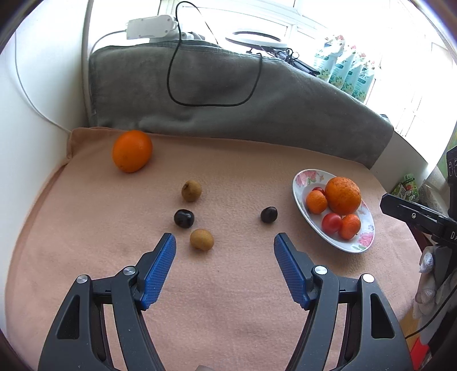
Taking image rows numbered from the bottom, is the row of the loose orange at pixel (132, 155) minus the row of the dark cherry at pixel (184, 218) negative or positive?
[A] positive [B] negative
A

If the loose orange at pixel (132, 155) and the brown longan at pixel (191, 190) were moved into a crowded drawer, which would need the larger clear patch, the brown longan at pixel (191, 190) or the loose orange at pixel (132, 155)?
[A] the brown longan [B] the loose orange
B

